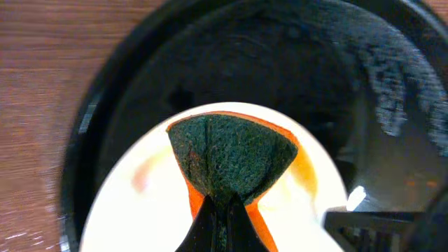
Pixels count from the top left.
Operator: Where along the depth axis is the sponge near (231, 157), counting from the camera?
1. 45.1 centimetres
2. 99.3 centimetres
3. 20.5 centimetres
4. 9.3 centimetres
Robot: 4
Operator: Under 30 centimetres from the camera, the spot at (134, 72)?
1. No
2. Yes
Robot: 2
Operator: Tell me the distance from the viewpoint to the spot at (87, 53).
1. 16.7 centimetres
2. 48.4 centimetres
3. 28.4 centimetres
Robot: 1
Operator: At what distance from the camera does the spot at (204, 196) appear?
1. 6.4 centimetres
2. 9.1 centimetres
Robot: 2
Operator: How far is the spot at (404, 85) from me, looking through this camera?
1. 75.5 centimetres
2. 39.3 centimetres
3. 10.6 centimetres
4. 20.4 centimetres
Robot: 4
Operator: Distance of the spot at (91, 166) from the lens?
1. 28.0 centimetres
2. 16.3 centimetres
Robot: 2
